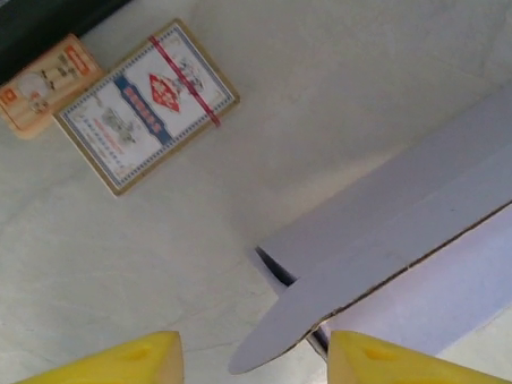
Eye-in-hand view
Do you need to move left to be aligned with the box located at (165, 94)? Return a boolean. true
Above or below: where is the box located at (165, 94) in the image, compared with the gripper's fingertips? above
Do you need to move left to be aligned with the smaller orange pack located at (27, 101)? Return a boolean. true
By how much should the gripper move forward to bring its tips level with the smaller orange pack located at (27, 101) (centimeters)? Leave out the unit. 17.3
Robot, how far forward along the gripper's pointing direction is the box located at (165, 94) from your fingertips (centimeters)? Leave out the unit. 17.3
